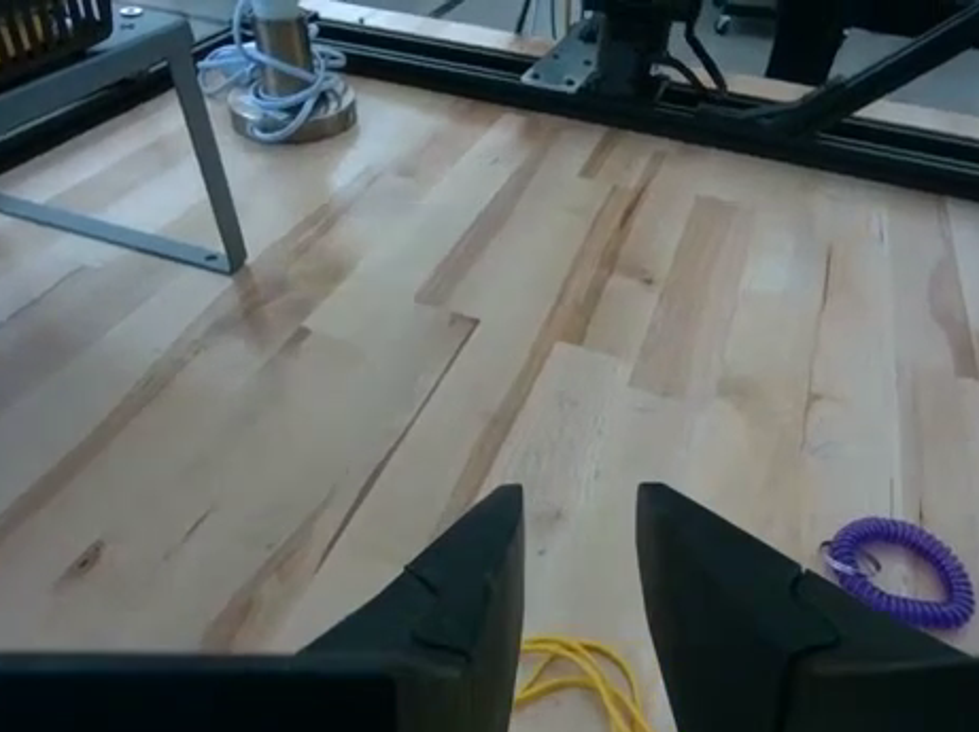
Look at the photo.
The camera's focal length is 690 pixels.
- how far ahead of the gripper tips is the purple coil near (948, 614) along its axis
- 11.7 cm.
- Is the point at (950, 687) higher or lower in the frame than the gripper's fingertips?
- Lower.
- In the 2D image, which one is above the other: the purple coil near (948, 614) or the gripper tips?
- The gripper tips.
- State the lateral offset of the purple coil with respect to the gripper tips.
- Right: 15.0 cm.
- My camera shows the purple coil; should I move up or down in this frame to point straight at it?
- Down.
